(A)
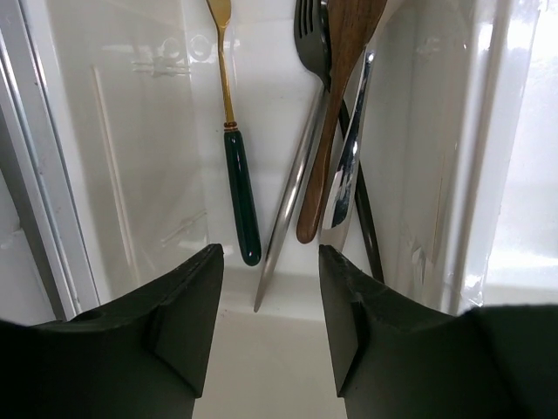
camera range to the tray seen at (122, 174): 0.148 meters.
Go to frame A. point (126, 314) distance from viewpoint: 0.075 meters.
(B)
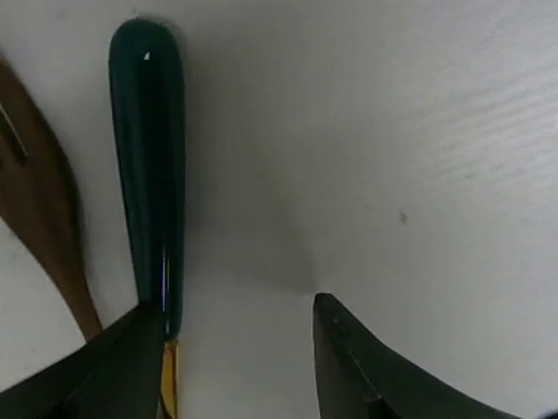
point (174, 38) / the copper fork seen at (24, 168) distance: 0.051 meters.
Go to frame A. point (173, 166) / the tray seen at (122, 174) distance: 0.040 meters.
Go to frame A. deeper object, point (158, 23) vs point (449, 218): Point (158, 23).
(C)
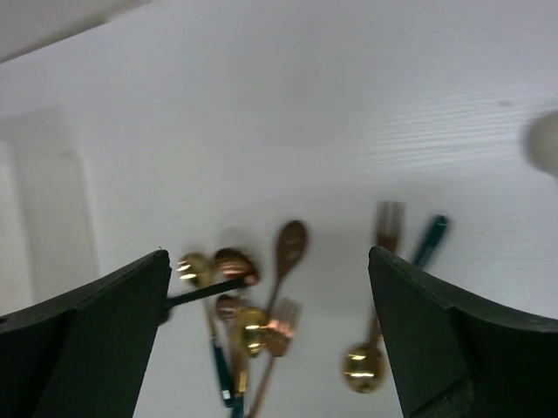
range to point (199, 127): 0.375 meters.
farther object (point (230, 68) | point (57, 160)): Point (57, 160).
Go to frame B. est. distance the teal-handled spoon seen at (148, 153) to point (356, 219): 0.054 meters.
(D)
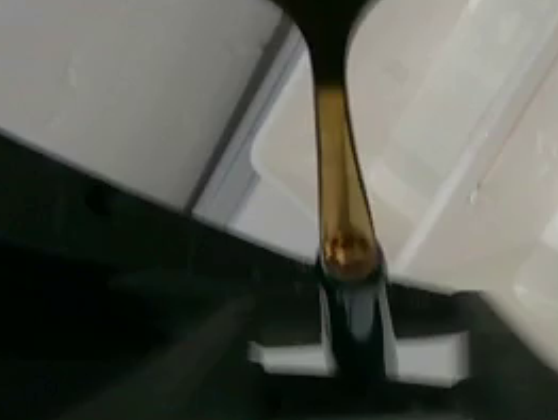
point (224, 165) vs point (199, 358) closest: Point (199, 358).
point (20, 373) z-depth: 0.150 meters.
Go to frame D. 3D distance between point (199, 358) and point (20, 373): 0.052 meters.
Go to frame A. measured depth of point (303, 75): 0.179 meters.
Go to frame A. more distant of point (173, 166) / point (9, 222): Point (9, 222).
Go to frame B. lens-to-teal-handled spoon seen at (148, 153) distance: 0.134 meters.
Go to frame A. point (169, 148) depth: 0.182 meters.
